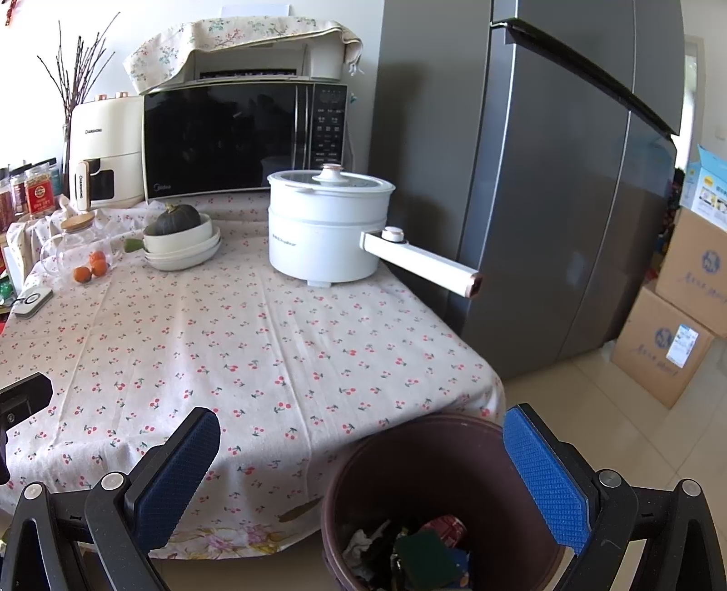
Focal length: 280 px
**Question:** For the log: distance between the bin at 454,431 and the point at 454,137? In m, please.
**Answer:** 0.547 m.

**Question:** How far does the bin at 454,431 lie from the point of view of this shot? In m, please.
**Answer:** 0.380 m.

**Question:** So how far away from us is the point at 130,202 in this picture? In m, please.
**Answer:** 0.645 m.

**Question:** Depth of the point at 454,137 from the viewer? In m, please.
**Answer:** 0.591 m.

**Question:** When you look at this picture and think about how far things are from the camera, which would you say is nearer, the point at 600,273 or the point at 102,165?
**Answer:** The point at 102,165.

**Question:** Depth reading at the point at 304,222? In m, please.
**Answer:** 0.530 m.

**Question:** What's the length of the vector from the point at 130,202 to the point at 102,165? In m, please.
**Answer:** 0.130 m.

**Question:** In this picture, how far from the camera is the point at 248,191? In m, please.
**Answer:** 0.709 m.

